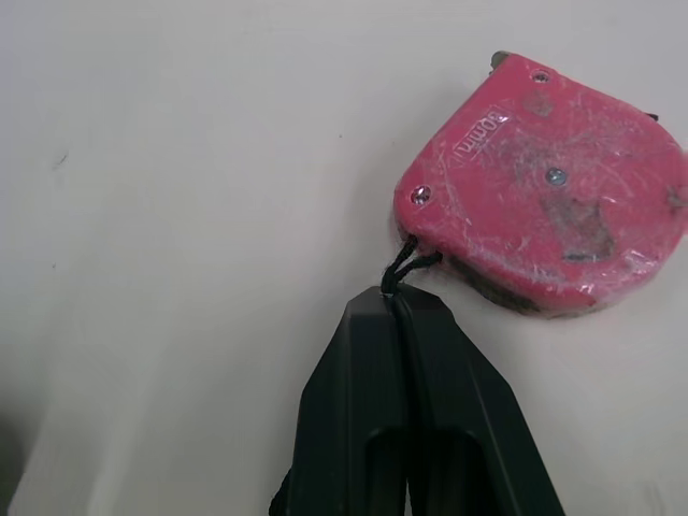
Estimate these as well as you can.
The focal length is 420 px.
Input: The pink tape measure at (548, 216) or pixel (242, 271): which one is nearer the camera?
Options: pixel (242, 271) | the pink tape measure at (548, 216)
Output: the pink tape measure at (548, 216)
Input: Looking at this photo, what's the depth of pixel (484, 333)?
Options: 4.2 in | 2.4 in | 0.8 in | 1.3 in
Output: 4.2 in
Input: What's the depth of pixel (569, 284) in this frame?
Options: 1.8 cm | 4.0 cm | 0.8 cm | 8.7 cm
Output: 8.7 cm
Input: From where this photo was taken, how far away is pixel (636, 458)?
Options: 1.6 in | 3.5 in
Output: 3.5 in
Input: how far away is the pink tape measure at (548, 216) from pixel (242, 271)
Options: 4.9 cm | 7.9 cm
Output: 7.9 cm
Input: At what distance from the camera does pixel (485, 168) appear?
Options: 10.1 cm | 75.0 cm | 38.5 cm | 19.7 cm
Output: 10.1 cm
